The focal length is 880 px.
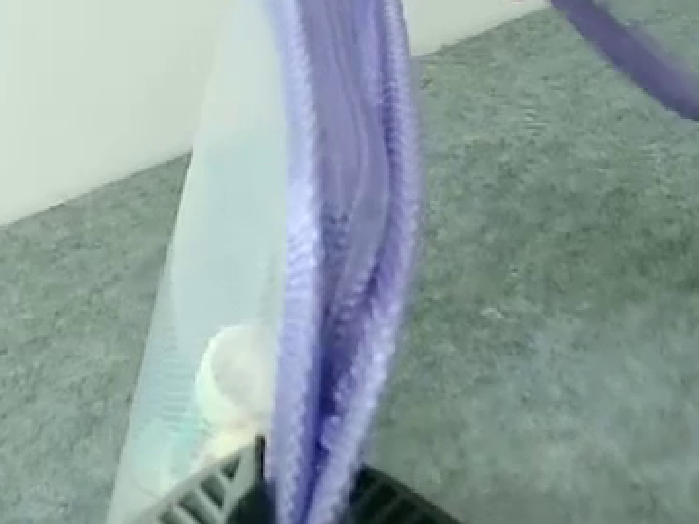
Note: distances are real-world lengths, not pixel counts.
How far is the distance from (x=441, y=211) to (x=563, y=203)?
5.8 centimetres

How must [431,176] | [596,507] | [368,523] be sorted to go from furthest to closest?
[431,176] > [596,507] > [368,523]

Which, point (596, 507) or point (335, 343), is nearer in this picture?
point (335, 343)

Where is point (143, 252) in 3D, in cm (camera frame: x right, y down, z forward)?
(-10.2, -0.5, 43.7)

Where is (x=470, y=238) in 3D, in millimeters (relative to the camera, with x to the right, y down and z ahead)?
(56, -11, 410)

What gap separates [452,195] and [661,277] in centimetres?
11.3

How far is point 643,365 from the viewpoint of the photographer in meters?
0.33

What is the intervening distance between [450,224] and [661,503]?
17.6 centimetres

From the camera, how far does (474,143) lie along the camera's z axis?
0.48 m

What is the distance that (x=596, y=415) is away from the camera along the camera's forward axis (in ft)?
1.03

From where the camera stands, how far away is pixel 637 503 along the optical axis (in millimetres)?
283

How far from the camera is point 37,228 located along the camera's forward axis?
18.35 inches

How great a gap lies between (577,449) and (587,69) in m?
0.29

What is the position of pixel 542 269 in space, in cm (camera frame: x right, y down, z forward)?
(8.4, 0.4, 38.5)

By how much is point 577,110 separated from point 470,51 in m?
0.10

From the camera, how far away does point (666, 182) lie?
42.4 cm

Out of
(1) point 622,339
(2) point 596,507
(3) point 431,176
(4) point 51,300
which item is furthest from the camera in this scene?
(3) point 431,176

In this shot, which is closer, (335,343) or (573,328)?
(335,343)

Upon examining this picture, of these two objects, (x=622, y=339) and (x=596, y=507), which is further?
(x=622, y=339)

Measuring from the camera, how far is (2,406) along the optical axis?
36.0 centimetres

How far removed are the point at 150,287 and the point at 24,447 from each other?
0.329 ft

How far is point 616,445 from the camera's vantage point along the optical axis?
30.3cm

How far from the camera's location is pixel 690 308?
352 millimetres
